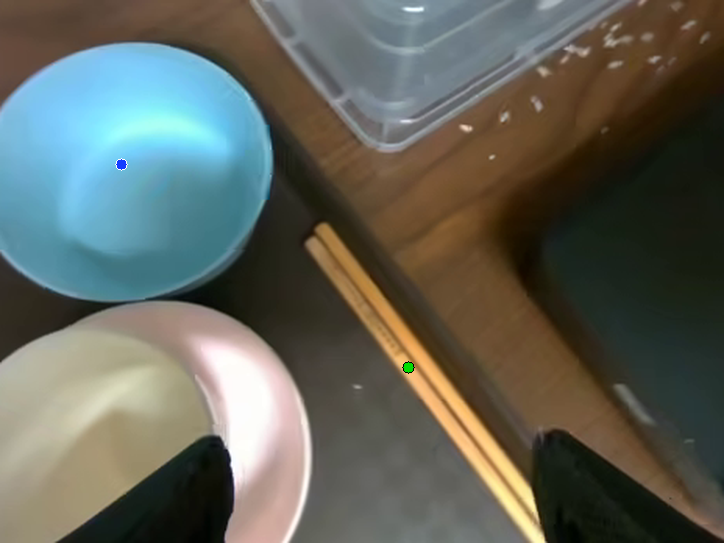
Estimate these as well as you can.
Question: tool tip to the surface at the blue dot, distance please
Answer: 22.3 cm

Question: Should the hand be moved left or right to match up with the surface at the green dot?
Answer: right

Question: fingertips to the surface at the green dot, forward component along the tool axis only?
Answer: 13.0 cm

